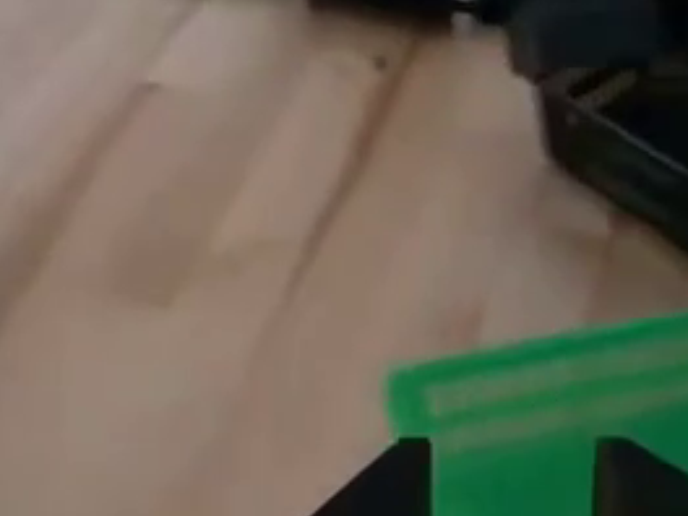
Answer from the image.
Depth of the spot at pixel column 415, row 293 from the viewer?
15.5 in.
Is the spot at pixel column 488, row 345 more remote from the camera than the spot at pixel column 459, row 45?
No.
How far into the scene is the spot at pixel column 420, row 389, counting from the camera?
11.7 in.
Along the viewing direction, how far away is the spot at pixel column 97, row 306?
15.8 in.
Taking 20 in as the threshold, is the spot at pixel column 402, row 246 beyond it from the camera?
No.
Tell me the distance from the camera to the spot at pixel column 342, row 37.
21.0 in.
